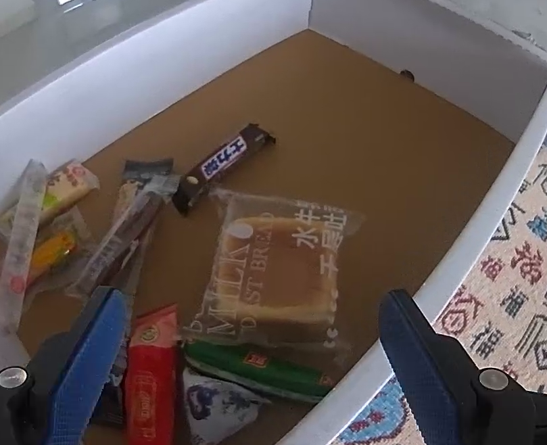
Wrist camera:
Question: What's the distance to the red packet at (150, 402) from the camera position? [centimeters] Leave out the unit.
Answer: 21.0

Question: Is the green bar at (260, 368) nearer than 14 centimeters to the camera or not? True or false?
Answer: false

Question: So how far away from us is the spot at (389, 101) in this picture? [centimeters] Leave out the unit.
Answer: 37.7

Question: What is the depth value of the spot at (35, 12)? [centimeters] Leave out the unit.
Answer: 148.5

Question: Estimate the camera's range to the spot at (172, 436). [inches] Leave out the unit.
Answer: 8.2

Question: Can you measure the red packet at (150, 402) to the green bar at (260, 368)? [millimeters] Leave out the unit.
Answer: 65

